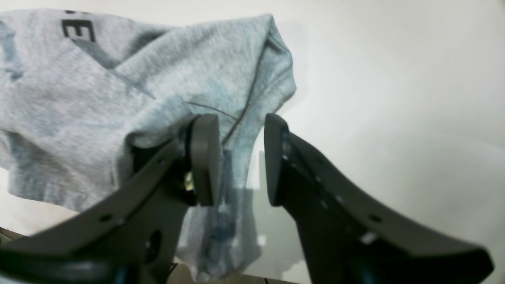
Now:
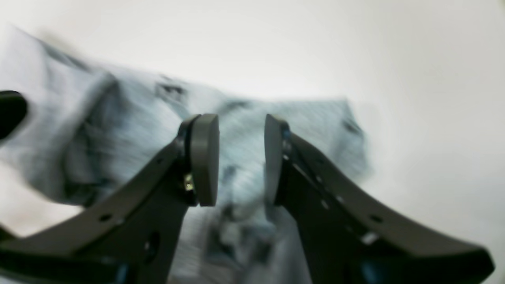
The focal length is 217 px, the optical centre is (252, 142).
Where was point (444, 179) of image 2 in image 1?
[370, 94]
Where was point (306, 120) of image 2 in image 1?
[224, 42]
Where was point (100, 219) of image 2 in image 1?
on the gripper
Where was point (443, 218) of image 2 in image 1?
[369, 131]
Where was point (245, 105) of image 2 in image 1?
[159, 33]
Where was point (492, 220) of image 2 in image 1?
[413, 127]
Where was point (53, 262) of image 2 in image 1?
on the gripper
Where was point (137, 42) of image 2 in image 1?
out of view
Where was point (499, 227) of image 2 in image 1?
[419, 133]
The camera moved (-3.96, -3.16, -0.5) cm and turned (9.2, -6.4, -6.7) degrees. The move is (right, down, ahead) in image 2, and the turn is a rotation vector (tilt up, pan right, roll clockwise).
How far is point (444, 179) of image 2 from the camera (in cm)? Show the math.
Same point in image 1: (370, 94)
Lens distortion: small
Without the rotation = (370, 94) rotated by (-9.2, 6.4, 6.7) degrees = (404, 144)
Shift in x = 404 − 444 = -40 px
Pixels from centre = 404 − 252 = 152 px
Depth = (focal length × move right − pixels from centre × move ahead) ÷ shift = (217 × (-3.96) − 152 × (-0.5)) ÷ (-40) = (-859.32 − (-76)) ÷ (-40) = -783.32 ÷ (-40) = 19.6 cm
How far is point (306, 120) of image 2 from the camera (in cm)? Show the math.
Same point in image 1: (224, 42)
Lens distortion: small
Without the rotation = (224, 42) rotated by (-9.2, 6.4, 6.7) degrees = (258, 81)
Shift in x = 258 − 306 = -48 px
Pixels from centre = 258 − 252 = 6 px
Depth = (focal length × move right − pixels from centre × move ahead) ÷ shift = (217 × (-3.96) − 6 × (-0.5)) ÷ (-48) = (-859.32 − (-3)) ÷ (-48) = -856.32 ÷ (-48) = 17.8 cm
